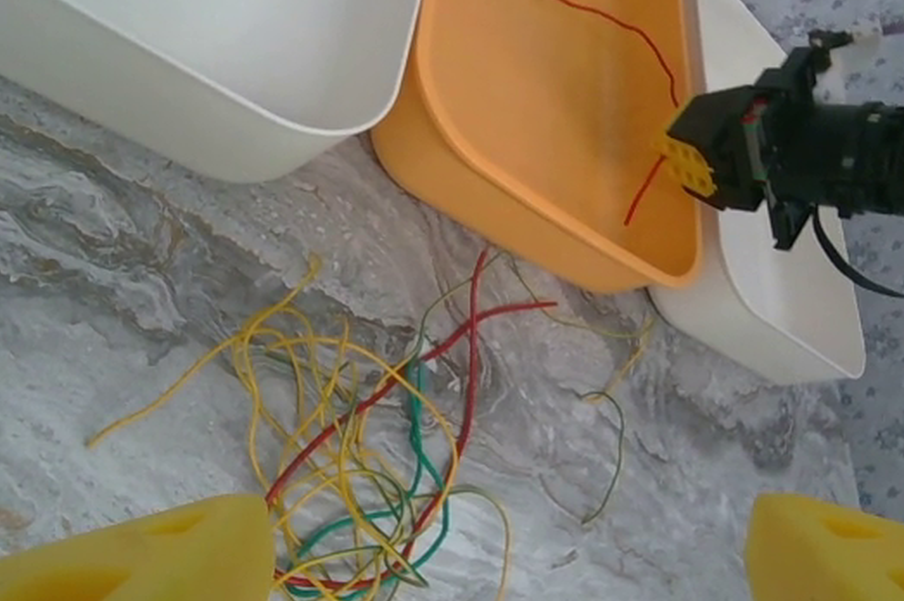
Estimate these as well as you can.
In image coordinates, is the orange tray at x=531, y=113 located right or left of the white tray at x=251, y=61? right
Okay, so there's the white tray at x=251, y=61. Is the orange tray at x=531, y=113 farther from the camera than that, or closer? farther
